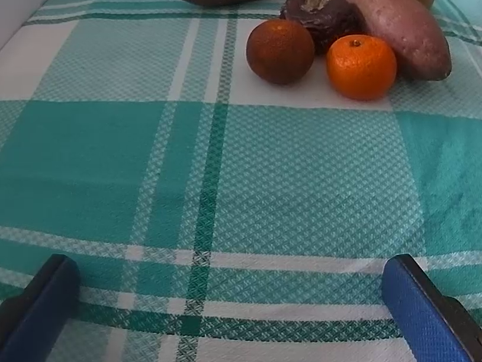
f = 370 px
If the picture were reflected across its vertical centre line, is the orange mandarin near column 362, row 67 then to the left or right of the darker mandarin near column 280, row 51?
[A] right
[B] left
[B]

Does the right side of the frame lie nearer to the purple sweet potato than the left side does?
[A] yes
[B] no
[A]

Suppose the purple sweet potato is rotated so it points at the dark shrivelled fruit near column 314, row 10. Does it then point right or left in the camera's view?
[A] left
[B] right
[A]

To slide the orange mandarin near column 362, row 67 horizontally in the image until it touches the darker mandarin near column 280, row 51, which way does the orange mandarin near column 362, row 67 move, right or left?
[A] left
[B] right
[A]

